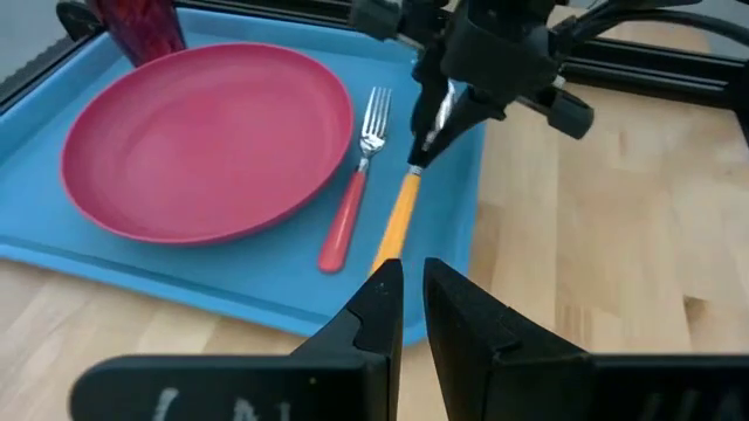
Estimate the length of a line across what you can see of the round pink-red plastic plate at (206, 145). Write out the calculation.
Actual size: about 24.4 cm
Edge pixels: (62, 170), (352, 119)
Apparent size = sqrt((352 - 62)^2 + (170 - 119)^2) = 294 px
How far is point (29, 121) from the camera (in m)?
0.372
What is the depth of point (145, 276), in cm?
27.5
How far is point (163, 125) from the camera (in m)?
0.377
